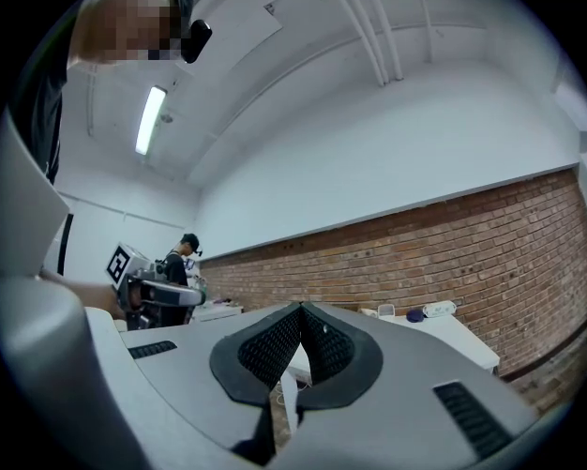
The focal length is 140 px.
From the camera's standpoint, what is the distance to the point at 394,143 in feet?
2.508

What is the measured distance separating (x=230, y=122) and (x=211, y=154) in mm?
783

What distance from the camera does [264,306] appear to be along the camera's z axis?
4.363 ft

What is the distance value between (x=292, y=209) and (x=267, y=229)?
0.314 metres

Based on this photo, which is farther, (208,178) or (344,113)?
(208,178)

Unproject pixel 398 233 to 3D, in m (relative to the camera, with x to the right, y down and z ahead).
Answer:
(0.680, -0.011, 0.786)

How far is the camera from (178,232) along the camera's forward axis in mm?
2451

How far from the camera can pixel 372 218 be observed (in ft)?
2.777

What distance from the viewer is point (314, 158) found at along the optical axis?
115.4 centimetres

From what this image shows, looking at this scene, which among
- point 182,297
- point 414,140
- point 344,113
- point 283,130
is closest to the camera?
point 182,297

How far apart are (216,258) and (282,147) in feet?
6.276

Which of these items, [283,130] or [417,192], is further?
[283,130]

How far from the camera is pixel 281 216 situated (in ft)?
4.097

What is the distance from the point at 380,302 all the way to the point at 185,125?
313.5cm

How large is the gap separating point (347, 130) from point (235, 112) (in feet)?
5.133

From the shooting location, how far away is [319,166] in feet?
3.629

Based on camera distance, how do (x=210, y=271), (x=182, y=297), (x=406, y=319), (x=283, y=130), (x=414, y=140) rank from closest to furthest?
(x=182, y=297)
(x=406, y=319)
(x=414, y=140)
(x=283, y=130)
(x=210, y=271)

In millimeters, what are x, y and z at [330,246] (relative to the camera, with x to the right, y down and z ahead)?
(283, 87, 1058)

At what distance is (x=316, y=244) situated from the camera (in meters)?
1.133

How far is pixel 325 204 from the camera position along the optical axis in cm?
100.8

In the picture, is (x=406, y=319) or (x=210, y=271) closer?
(x=406, y=319)

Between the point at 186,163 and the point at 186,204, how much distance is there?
0.871 m

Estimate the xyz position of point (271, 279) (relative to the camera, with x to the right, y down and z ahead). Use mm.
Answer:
(-216, 432, 1345)
